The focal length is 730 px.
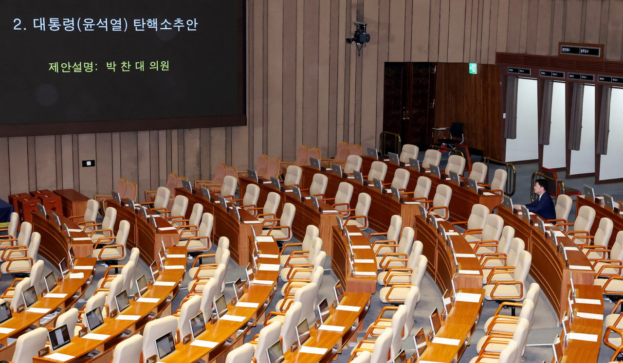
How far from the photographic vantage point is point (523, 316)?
20.1 feet

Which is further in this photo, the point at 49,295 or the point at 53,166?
the point at 53,166

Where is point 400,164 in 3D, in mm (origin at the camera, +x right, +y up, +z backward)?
(1665, 322, -13664)

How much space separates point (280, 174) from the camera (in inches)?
572

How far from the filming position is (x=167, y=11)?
1323 centimetres

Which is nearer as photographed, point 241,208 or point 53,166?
point 241,208

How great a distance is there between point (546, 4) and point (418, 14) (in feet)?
9.49

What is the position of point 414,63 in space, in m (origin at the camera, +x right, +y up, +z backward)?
(2.59, 2.99, -18.47)

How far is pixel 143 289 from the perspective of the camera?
25.1 feet

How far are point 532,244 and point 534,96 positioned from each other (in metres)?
7.73

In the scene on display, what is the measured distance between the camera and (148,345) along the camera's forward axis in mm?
6035

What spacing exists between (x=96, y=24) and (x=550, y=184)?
27.4 ft

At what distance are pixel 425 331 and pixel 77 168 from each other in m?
8.05

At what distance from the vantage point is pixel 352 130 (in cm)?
1630

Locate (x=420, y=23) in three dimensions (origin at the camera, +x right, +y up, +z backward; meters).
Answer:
(2.40, 3.46, -16.08)

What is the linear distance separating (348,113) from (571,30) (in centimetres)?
514

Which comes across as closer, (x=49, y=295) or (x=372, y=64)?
(x=49, y=295)

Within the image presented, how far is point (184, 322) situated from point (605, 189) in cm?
1047

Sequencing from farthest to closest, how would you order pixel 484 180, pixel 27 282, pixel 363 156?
pixel 363 156 → pixel 484 180 → pixel 27 282

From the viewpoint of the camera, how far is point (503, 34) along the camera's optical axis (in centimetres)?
1656

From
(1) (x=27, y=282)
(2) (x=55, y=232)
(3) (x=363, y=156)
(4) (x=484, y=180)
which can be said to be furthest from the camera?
(3) (x=363, y=156)

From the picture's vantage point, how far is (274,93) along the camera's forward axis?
599 inches

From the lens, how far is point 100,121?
12992 millimetres
